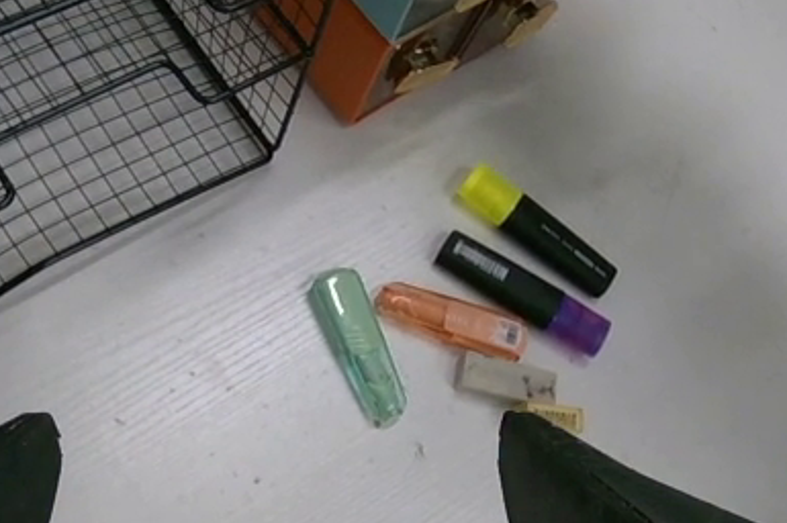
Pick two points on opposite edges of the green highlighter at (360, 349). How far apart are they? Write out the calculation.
True span ≈ 8.5 cm
Opposite edges: (328, 273), (392, 421)
Apparent span = √((392 - 328)² + (421 - 273)²) = 161 px
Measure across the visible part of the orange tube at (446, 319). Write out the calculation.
True span ≈ 8.5 cm
Opposite edges: (377, 299), (526, 343)
Apparent span = √((526 - 377)² + (343 - 299)²) = 155 px
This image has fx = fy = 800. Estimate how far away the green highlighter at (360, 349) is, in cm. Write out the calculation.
Depth = focal length × true span / apparent span = 800 × 8.5 / 161 = 42.2 cm
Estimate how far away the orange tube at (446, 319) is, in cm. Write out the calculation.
Depth = focal length × true span / apparent span = 800 × 8.5 / 155 = 43.9 cm
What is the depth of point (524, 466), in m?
0.131
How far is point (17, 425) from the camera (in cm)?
13.4
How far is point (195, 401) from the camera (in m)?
0.402
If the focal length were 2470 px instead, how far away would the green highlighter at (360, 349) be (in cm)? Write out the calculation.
Depth = focal length × true span / apparent span = 2470 × 8.5 / 161 = 130.4 cm
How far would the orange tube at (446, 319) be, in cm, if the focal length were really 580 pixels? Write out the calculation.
Depth = focal length × true span / apparent span = 580 × 8.5 / 155 = 31.8 cm
